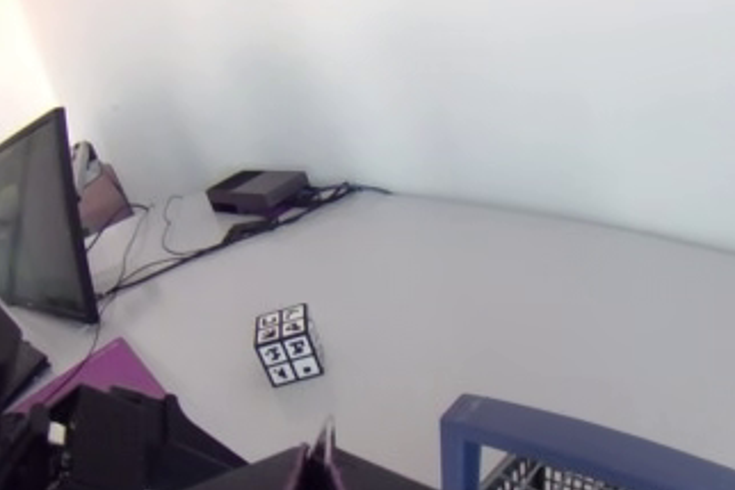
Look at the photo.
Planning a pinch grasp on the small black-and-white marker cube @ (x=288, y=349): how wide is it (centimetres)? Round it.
6cm
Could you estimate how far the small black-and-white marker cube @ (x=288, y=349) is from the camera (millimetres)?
550mm
